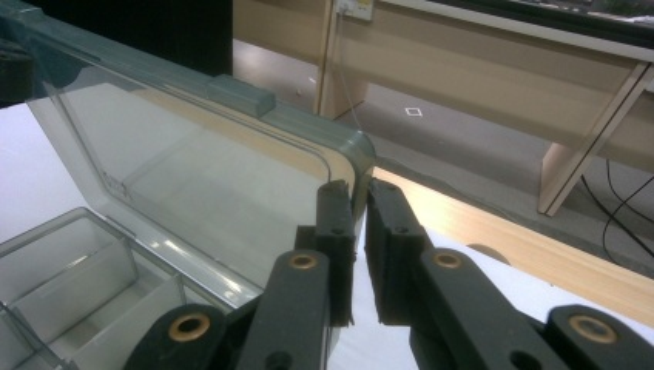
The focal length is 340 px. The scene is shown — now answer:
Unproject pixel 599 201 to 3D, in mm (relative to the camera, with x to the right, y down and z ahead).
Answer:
(1282, 76, 1565)

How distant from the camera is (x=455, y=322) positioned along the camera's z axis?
54 mm

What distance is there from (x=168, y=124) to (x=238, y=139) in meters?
0.05

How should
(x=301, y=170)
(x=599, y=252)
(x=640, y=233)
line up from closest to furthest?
(x=301, y=170), (x=599, y=252), (x=640, y=233)

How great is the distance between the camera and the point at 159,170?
0.672 ft

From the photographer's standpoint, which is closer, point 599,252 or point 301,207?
point 301,207

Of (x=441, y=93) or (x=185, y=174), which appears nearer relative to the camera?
(x=185, y=174)

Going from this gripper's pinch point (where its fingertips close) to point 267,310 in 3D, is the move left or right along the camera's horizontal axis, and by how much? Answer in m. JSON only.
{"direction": "left", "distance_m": 0.019}

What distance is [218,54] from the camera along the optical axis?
1394mm

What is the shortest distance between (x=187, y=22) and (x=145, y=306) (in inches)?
53.96

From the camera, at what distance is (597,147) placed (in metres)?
1.22

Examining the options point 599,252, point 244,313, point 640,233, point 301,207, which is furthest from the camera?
point 640,233

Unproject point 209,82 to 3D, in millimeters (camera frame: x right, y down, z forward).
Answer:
(-48, -42, 137)

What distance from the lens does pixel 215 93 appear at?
134 millimetres

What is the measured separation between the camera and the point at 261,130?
0.14 m

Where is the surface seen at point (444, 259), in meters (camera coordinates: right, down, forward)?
(0.025, 0.016, 0.070)

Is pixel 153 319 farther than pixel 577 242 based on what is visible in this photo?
No

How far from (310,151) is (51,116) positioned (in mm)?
196

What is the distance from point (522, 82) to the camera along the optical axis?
125.6cm

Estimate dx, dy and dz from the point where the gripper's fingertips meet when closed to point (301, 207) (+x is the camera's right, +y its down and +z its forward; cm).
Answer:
(-2.1, 0.4, 5.0)

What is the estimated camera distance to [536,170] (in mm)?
1752

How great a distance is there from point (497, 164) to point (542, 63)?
65.4 centimetres

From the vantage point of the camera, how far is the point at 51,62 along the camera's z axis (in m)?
0.18

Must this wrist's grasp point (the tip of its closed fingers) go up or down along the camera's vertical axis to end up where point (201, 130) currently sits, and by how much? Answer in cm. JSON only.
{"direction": "up", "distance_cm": 3.4}

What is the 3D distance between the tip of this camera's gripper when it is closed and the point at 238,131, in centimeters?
6.7

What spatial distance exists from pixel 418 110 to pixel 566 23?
1272 millimetres

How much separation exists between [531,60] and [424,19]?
0.42m
